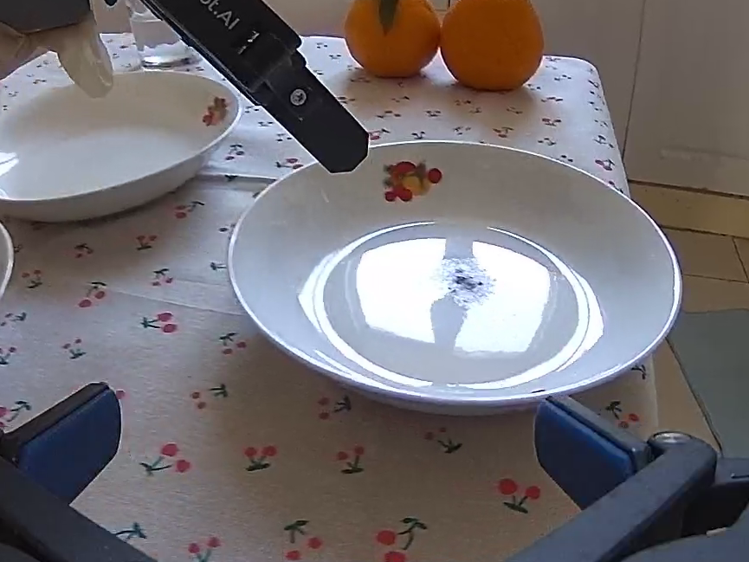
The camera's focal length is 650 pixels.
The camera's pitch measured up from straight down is 53 deg.
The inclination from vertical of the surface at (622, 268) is 36 deg.
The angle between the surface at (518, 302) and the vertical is 90 deg.
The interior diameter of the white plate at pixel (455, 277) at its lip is 16.7 cm.
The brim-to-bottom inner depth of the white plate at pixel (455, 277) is 2.9 cm.
